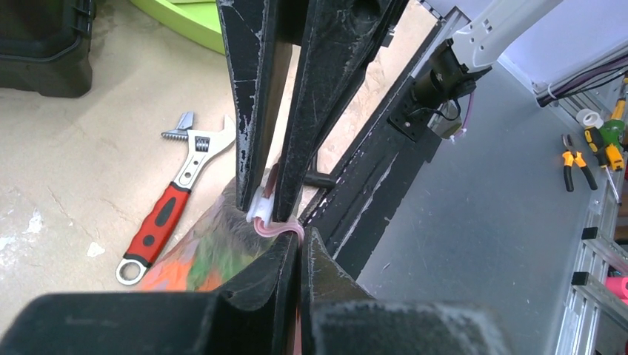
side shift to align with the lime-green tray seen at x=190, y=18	left 16 centimetres
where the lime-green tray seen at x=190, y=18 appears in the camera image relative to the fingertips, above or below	above
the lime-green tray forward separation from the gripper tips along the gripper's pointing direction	36 centimetres
